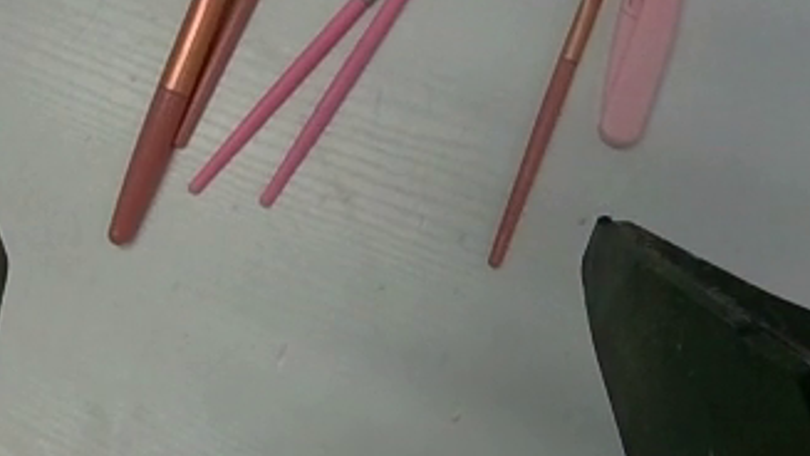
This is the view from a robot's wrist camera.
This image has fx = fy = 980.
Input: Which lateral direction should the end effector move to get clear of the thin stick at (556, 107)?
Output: left
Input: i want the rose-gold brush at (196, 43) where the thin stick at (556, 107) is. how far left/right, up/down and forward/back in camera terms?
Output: 10.9 cm to the right; 2.0 cm down; 1.0 cm back
